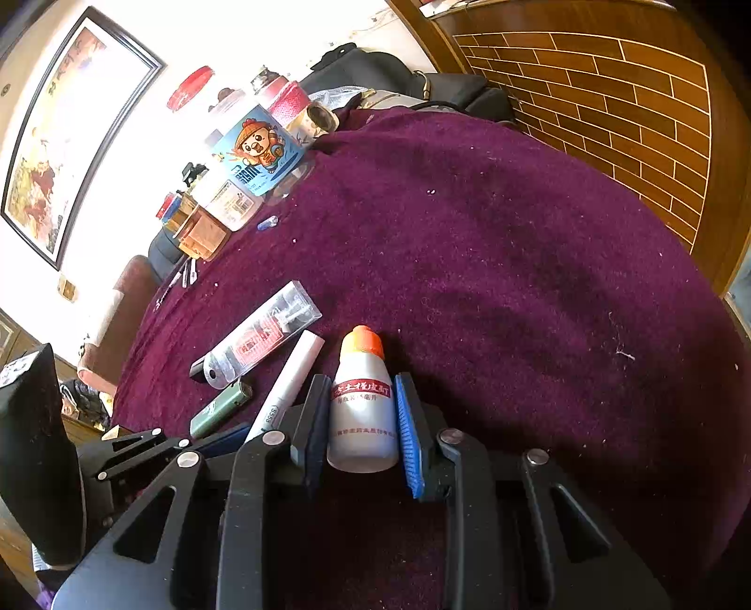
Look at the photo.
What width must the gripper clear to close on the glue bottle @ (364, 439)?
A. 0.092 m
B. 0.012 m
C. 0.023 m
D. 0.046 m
C
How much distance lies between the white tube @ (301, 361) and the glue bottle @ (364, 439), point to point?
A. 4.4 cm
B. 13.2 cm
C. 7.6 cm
C
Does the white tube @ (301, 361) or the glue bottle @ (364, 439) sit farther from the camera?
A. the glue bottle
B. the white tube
B
